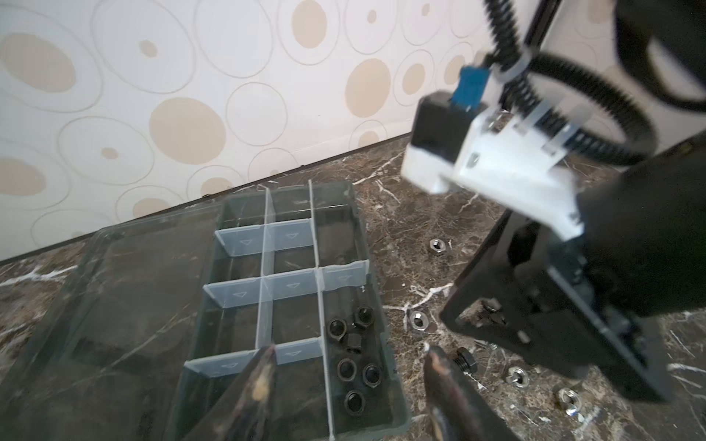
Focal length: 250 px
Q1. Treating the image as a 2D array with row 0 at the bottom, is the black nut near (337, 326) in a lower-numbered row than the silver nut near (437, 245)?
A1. Yes.

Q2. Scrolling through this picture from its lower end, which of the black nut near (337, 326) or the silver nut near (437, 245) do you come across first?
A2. The black nut.

